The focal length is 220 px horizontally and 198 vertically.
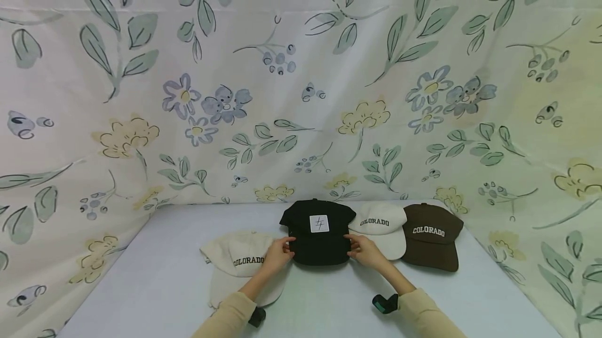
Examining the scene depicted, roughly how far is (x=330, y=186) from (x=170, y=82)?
0.534m

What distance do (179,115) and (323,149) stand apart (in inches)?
15.13

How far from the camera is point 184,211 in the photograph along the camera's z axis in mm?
768

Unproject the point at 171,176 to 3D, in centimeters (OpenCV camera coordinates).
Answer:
(-38.5, 2.3, 65.4)

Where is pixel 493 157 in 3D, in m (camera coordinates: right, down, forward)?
(0.490, -0.033, 0.561)

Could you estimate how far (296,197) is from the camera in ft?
2.516

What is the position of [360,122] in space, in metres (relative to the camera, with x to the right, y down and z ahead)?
(0.154, -0.137, 0.579)

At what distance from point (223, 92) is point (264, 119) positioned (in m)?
0.117

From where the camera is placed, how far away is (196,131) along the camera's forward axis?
1.800ft

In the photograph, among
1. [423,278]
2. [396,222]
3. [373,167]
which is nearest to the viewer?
[423,278]

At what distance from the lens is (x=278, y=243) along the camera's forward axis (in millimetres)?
543

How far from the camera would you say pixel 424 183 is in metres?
0.742

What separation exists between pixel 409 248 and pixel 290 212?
13.54 inches

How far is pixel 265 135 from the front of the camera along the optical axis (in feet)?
1.910

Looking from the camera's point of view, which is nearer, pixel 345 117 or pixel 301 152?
pixel 345 117

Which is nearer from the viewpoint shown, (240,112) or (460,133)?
(240,112)

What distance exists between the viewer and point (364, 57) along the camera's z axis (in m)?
0.485

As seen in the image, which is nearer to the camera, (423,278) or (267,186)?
(423,278)

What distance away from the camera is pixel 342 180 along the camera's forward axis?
0.717m

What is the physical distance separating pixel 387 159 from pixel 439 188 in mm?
256

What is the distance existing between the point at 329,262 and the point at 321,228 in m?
0.095

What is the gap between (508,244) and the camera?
51.3cm

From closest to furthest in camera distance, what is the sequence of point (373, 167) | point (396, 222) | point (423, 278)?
point (423, 278) < point (396, 222) < point (373, 167)
